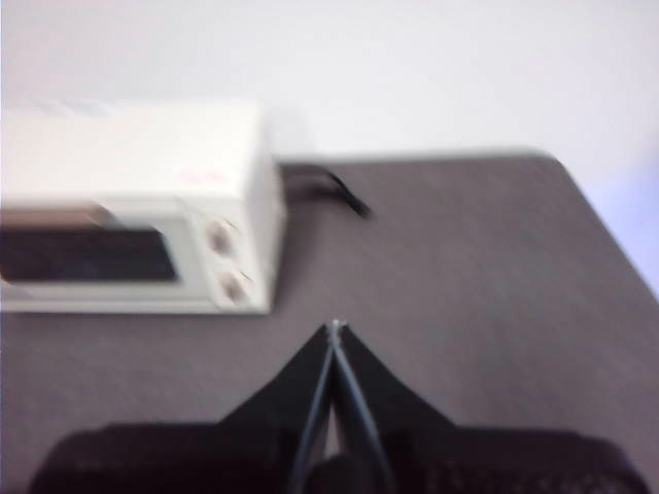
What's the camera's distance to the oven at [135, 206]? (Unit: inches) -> Depth: 18.9 in.
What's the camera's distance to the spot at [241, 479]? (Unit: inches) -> Depth: 2.1 in.
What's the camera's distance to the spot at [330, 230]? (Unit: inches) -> Depth: 29.2 in.
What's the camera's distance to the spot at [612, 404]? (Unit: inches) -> Depth: 20.2 in.
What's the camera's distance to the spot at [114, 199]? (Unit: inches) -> Depth: 18.7 in.
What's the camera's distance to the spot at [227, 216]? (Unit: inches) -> Depth: 19.1 in.
